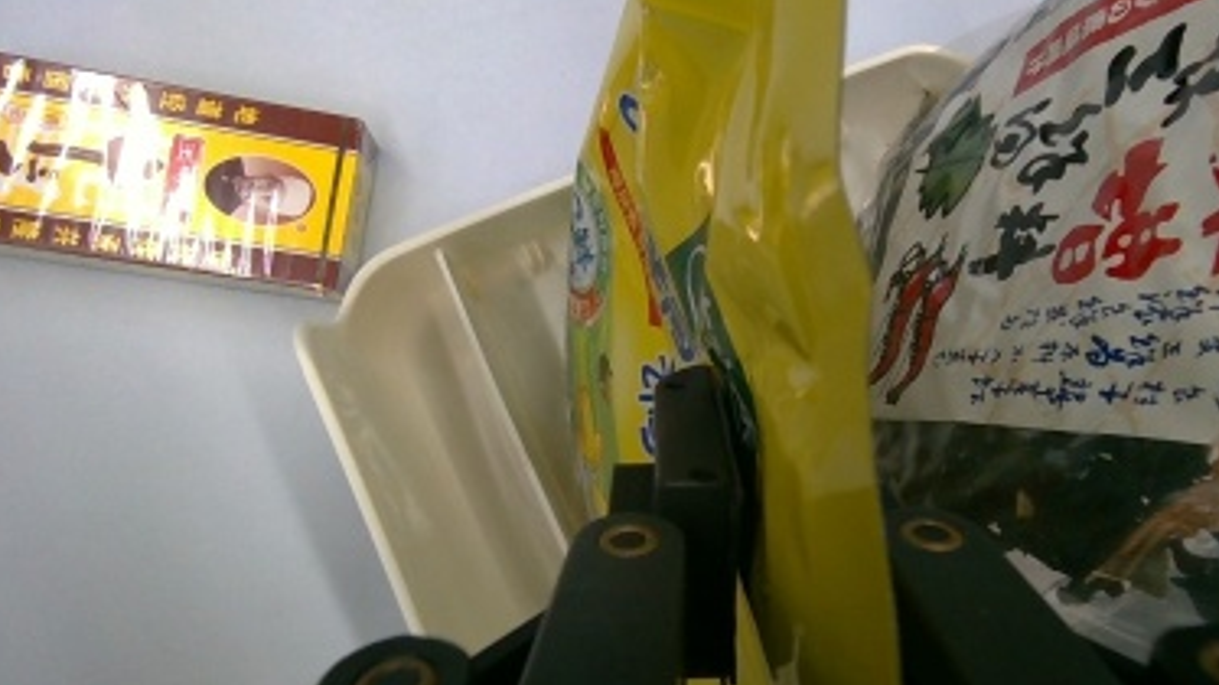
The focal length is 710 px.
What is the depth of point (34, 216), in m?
0.219
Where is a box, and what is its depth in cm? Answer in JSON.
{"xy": [158, 174], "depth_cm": 22.5}
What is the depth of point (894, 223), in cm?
19.8
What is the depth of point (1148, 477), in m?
0.107
